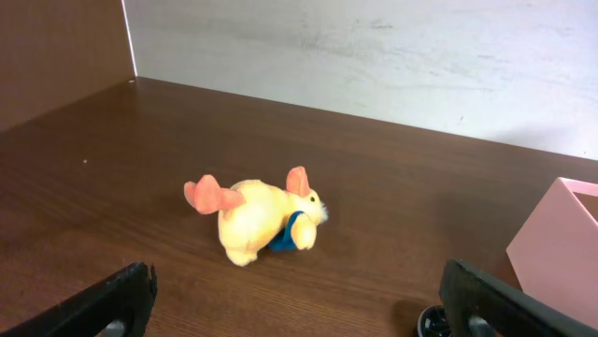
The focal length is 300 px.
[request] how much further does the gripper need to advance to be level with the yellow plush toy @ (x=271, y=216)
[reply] 0.161 meters
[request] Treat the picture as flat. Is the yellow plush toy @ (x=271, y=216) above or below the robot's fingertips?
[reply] above
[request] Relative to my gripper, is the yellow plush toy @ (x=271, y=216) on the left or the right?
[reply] left
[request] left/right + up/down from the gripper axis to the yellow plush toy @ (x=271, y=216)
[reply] 0.027 meters left, 0.090 meters down
